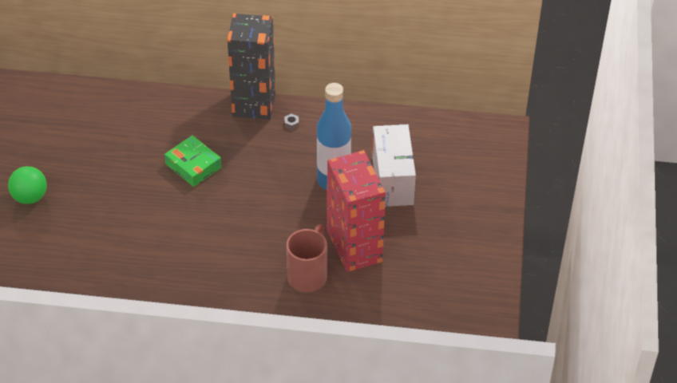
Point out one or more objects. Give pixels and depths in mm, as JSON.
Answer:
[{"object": "mug", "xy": [307, 259], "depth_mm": 2524}]

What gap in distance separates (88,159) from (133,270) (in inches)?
11.02

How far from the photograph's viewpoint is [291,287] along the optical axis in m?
2.595

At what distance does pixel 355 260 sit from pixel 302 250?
0.093 m

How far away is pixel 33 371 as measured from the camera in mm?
2032

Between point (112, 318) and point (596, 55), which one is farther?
point (596, 55)

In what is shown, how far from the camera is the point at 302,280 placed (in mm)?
2565

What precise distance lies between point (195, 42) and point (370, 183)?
2.871ft

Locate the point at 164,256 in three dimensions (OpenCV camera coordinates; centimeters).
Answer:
(-30.2, 11.3, 263.8)

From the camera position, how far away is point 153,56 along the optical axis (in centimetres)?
328.7

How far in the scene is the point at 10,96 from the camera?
9.474 ft

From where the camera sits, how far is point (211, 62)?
10.765 ft

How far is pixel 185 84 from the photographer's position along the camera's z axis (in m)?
3.341

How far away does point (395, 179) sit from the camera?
2.662m

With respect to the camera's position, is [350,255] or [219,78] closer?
[350,255]

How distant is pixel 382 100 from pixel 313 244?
0.784 meters

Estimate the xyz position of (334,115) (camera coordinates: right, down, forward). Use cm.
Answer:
(-0.8, -13.1, 260.9)
